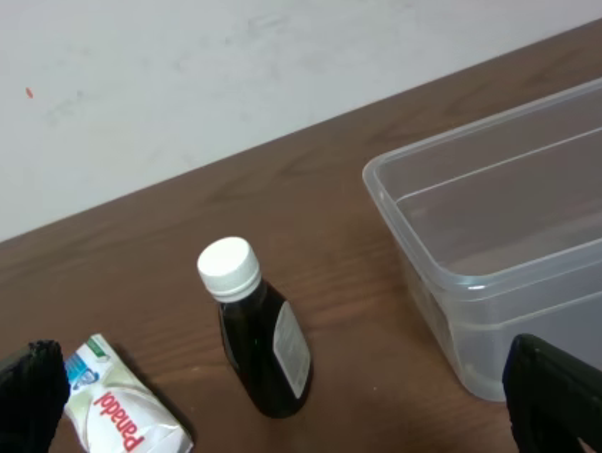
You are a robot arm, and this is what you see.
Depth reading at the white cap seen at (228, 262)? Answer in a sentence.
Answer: The camera is 0.237 m from the white cap seen at (228, 262).
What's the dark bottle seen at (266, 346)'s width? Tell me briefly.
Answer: Just about 0.044 m.
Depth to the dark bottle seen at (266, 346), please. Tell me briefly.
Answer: Looks like 0.252 m.
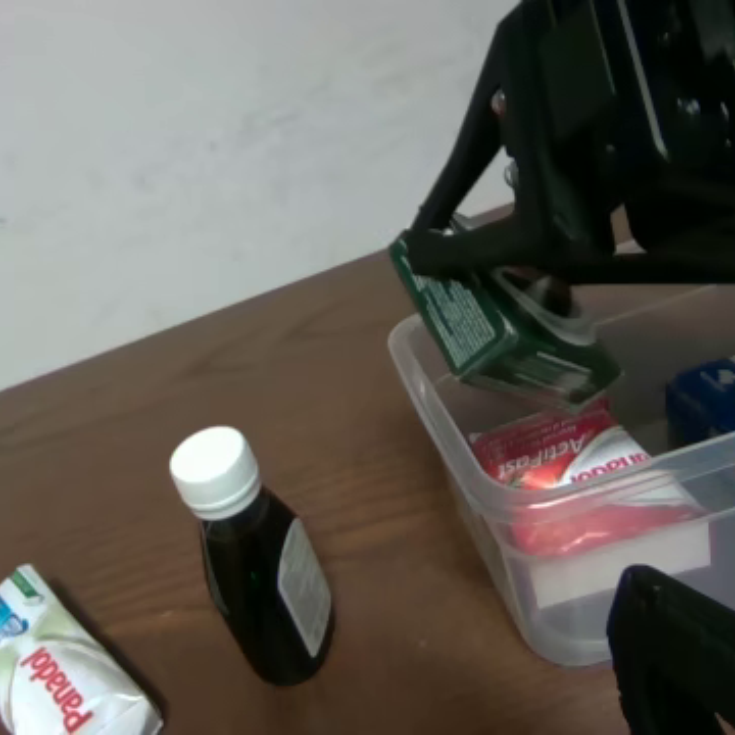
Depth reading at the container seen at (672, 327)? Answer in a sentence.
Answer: The camera is 0.319 m from the container seen at (672, 327).
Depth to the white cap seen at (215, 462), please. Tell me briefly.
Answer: Looks like 0.238 m.
